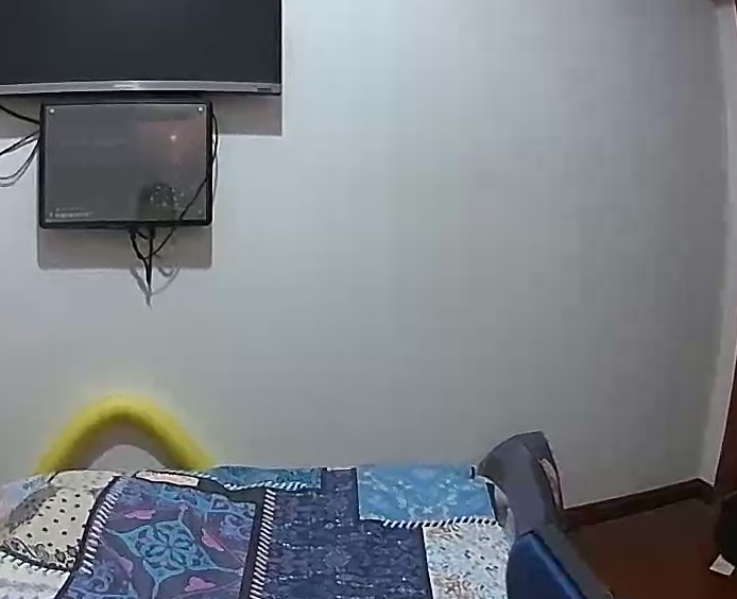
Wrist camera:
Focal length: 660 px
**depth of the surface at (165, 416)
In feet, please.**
5.0 feet

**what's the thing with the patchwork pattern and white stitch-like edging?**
a patchwork cloth or quilt

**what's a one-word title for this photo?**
room

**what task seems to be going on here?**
no clear task is going on, it's just a view of a room with nothing being handled.

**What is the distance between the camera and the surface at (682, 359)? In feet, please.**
7.1 feet

